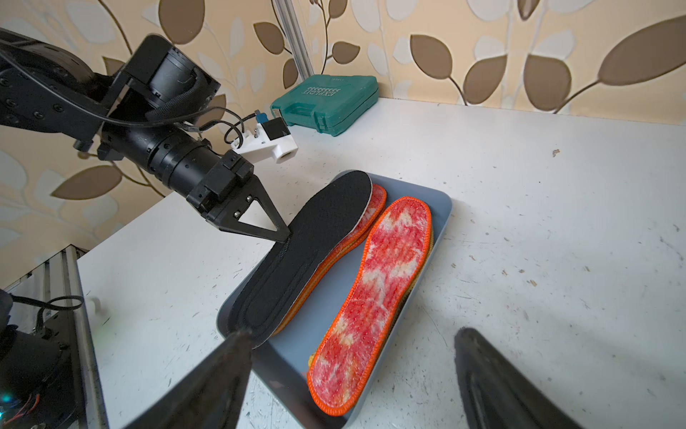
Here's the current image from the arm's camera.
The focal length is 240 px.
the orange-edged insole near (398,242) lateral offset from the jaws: Right: 2.3 in
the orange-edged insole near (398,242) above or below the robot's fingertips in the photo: Above
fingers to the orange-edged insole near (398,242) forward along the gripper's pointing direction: 7.2 in
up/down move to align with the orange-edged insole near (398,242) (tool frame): Down: 2.9 in
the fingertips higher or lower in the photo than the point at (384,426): Higher
